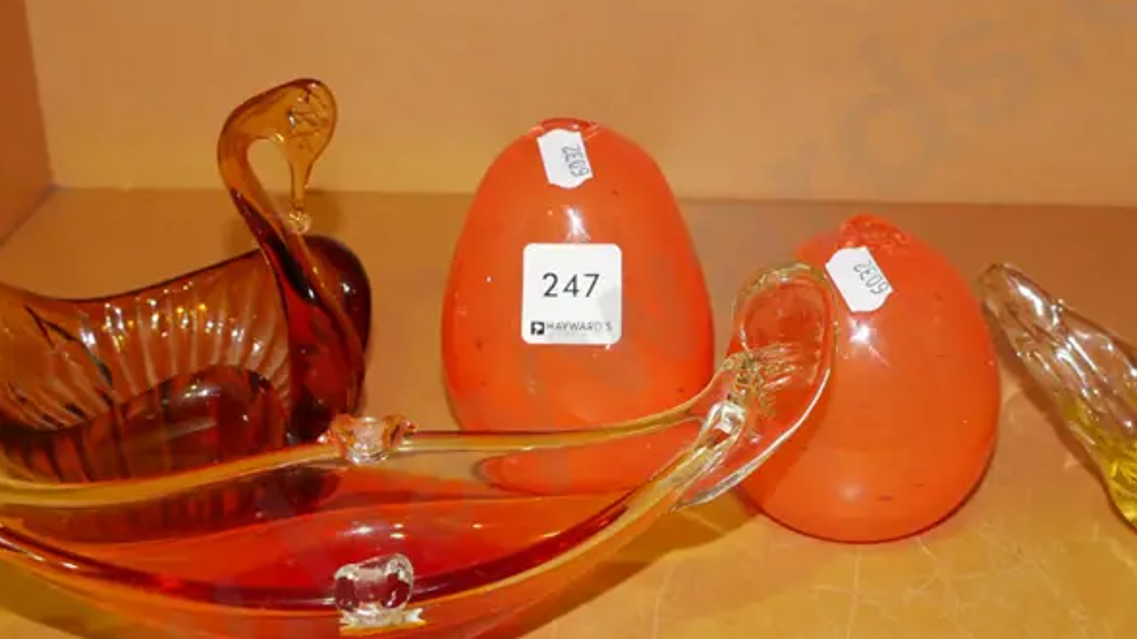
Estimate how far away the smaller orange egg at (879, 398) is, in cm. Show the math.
Opposite edges: (870, 214), (870, 543)
Physical size ≈ 12.0 cm
Size in the image = 543 - 214 = 329 px
Focal length ≈ 1720 px
Distance from the camera = focal length * physical size / size in the image = 1720 * 12.0 / 329 = 62.7 cm
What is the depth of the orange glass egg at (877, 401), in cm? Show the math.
Opposite edges: (867, 213), (867, 544)
Physical size ≈ 12.0 cm
Size in the image = 544 - 213 = 331 px
Distance from the camera = focal length * physical size / size in the image = 1720 * 12.0 / 331 = 62.4 cm
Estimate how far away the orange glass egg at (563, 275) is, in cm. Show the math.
Opposite edges: (578, 119), (578, 430)
Physical size ≈ 11.9 cm
Size in the image = 430 - 119 = 311 px
Distance from the camera = focal length * physical size / size in the image = 1720 * 11.9 / 311 = 65.8 cm
